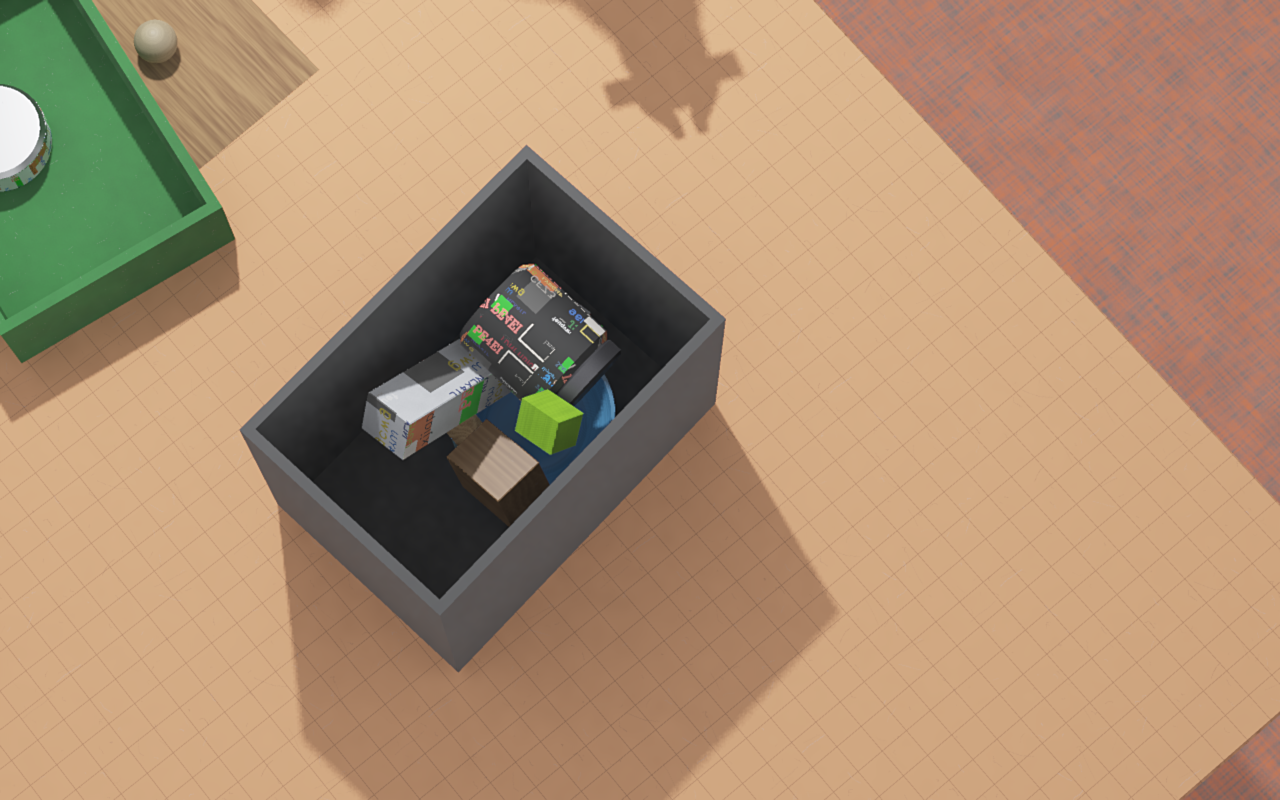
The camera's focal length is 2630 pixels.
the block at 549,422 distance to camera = 1.92 metres
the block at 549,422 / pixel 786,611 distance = 0.28 metres
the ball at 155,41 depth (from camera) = 2.18 metres
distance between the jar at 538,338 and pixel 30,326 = 0.43 metres
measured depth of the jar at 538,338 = 1.95 metres
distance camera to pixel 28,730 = 2.05 metres
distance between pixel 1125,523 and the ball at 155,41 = 0.88 metres
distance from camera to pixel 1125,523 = 2.10 metres
